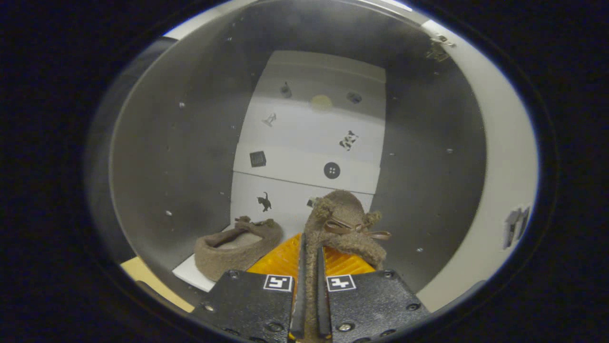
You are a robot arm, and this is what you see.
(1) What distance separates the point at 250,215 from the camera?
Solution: 0.327 meters
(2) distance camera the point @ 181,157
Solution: 0.154 meters
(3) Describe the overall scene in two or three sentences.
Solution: A fisheye view looks past a dark gripper with black-and-white markers toward a pair of fuzzy brown slippers. The slippers are near an orange surface, with a white panel bearing small dark pictures beyond them. Dark grey surfaces flank the panel, and the corners of the image are black.
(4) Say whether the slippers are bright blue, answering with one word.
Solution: No
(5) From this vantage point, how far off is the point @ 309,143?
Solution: 0.331 meters
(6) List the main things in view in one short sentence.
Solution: In view are two brown slippers, an orange item, a white panel with small dark pictures, dark grey surfaces and a black gripper with square markers.
